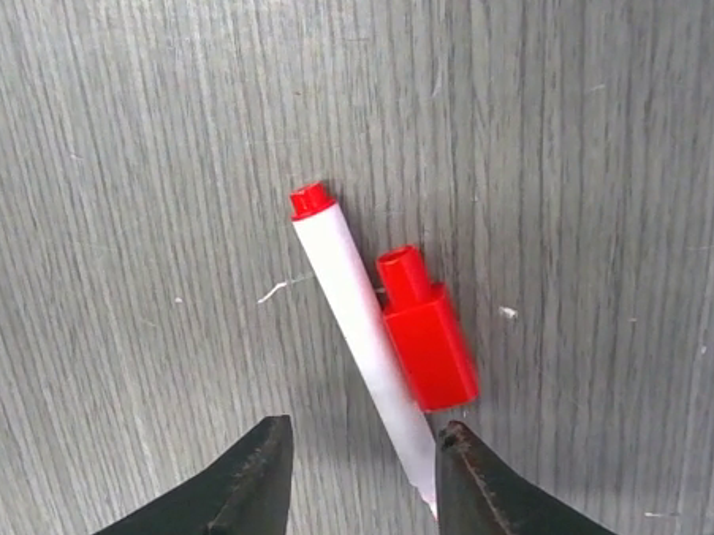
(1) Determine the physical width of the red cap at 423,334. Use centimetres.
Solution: 1.4 centimetres
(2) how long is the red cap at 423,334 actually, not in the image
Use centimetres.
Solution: 3.5 centimetres
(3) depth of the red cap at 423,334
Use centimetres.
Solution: 13.8 centimetres
